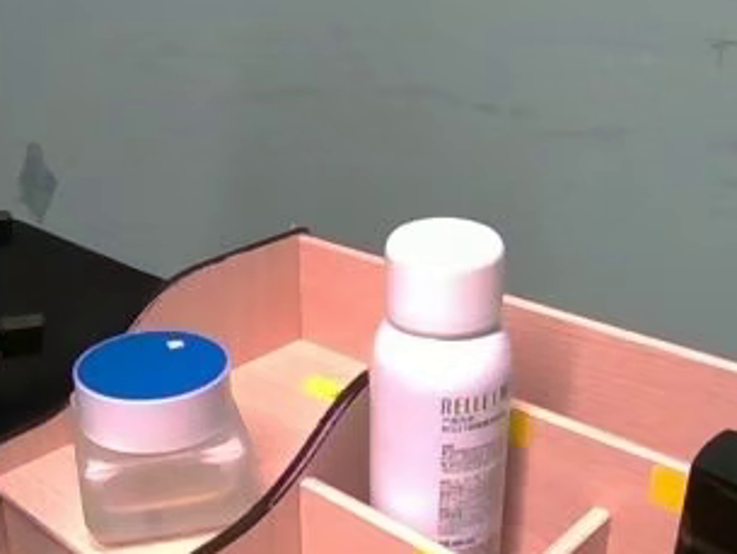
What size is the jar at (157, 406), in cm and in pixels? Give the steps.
Actual size ~ 7.2 cm
Opposite edges: (147, 332), (176, 536)
Size in the image = sqrt((176 - 147)**2 + (536 - 332)**2) = 206 px
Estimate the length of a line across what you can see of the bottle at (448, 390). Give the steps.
Actual size ~ 4.2 cm
Opposite edges: (369, 387), (509, 394)
Size in the image = sqrt((509 - 369)**2 + (394 - 387)**2) = 140 px
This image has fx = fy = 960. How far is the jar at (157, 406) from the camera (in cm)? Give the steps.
Depth = focal length * actual size / size in the image = 960 * 7.2 / 206 = 33.6 cm
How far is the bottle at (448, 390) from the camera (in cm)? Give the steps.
Depth = focal length * actual size / size in the image = 960 * 4.2 / 140 = 28.8 cm
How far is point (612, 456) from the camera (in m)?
0.297
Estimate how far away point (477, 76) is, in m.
0.510
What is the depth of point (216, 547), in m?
0.301
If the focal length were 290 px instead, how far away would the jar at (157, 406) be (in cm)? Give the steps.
Depth = focal length * actual size / size in the image = 290 * 7.2 / 206 = 10.1 cm
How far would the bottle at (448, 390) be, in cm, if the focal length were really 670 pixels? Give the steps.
Depth = focal length * actual size / size in the image = 670 * 4.2 / 140 = 20.1 cm
